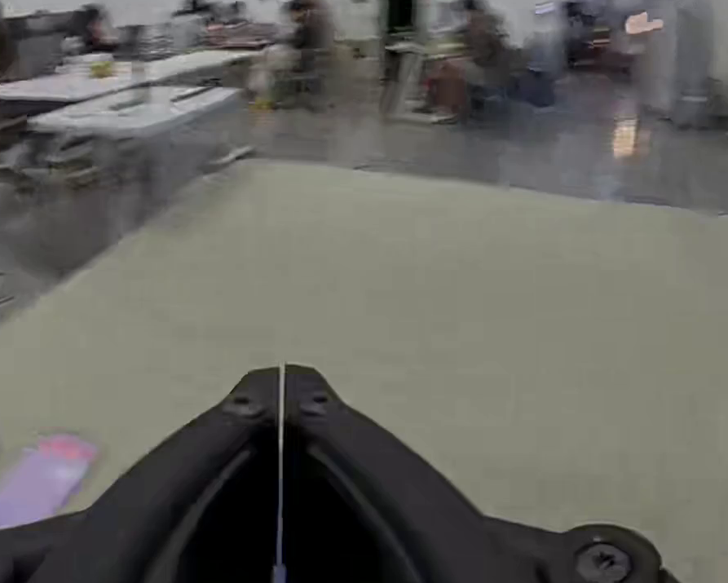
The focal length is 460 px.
Find the distance between pixel <673, 198> and the camera. about 295.3 cm
what depth is pixel <105, 465> at about 50.6 cm
Which of pixel <359, 38> and pixel <24, 443> is at the greater distance from the camera? pixel <359, 38>
Where along the depth axis is pixel <286, 236>, counting from the camera? about 107.4 cm
Which one is closer up, pixel <238, 130> or pixel <191, 202>? pixel <191, 202>
How far off is pixel <673, 198> from pixel <359, 38>? about 517.3 cm
Based on this photo, what's the distance between pixel <24, 443> and pixel <286, 236>? about 72.6 cm
